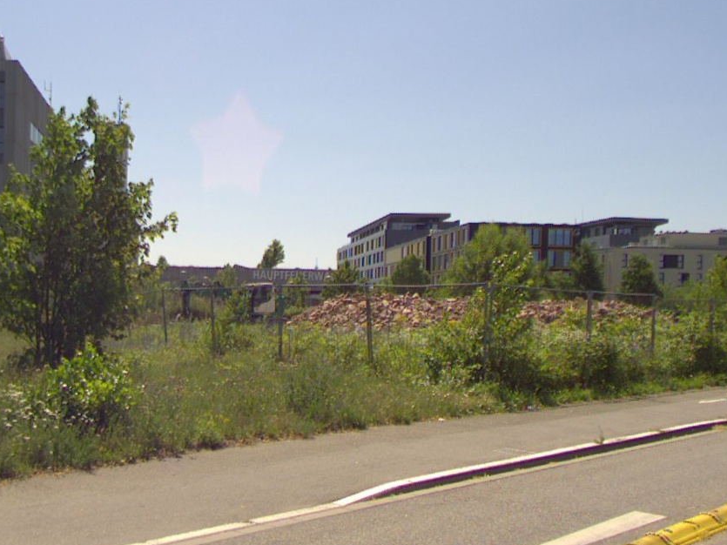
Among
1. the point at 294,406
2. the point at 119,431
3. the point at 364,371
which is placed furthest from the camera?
the point at 364,371

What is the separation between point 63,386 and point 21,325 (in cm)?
674

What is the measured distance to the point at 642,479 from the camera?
894 centimetres

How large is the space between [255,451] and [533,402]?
7.03 metres

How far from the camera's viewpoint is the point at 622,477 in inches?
355

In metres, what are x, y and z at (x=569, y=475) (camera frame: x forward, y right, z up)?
(8.96, 1.93, -1.91)

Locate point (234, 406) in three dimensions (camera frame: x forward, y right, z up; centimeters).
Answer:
(1046, -157, -157)

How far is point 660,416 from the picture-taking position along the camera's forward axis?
46.4ft

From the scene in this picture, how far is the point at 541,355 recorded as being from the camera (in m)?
16.4

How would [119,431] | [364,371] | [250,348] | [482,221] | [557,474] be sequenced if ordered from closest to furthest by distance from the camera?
[119,431], [557,474], [364,371], [250,348], [482,221]

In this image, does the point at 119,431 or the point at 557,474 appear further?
the point at 557,474

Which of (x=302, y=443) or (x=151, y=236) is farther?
(x=151, y=236)

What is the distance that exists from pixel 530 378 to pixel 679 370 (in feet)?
22.7

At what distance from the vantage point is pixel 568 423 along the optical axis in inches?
501

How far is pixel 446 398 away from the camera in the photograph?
13.2 m

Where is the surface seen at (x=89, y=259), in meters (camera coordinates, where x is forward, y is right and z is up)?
(15.85, -5.18, 0.28)

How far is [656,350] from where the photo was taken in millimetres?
20422

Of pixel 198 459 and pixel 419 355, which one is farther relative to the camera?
pixel 419 355

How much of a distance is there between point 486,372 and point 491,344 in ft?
1.61

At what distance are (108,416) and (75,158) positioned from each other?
8.39 metres

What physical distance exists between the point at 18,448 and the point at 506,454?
5111 millimetres

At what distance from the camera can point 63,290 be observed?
50.1 feet

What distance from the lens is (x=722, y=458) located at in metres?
10.8
